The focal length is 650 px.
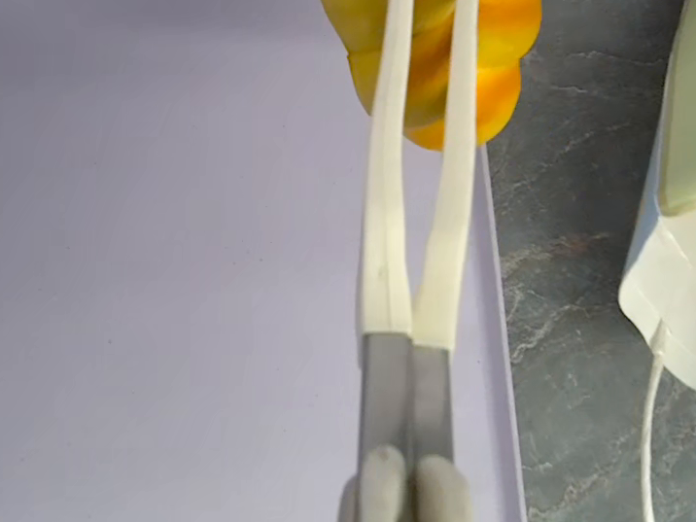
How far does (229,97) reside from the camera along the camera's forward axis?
30.3 cm

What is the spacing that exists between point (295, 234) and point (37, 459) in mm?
131

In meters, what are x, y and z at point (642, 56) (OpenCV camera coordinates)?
(0.179, -0.116, 0.384)

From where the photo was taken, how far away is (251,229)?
0.295 meters

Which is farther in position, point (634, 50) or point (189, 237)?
point (634, 50)

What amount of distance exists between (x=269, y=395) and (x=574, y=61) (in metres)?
0.244

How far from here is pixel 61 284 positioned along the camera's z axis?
0.270 m

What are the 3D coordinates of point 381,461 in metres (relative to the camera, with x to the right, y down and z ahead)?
(0.005, 0.024, 0.086)

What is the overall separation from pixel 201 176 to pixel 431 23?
16.4cm

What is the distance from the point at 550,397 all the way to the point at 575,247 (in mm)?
77

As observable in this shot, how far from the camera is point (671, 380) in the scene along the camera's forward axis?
350 millimetres

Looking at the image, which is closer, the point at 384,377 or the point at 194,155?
the point at 384,377

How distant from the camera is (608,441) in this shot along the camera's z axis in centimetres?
33.2

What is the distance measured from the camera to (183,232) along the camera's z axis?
286 mm

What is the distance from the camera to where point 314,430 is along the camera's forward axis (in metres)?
0.288

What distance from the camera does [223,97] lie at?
302 mm

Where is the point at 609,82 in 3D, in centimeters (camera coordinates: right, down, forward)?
(15.5, -9.9, 37.4)

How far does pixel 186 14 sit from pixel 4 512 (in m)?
0.206

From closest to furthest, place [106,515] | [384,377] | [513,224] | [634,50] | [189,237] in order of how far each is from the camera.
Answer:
[384,377], [106,515], [189,237], [513,224], [634,50]

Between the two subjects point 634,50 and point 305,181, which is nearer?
point 305,181

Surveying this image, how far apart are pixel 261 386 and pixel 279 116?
4.55 inches

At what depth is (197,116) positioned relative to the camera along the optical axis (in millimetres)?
297

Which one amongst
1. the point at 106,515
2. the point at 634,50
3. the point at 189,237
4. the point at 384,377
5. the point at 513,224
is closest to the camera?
the point at 384,377
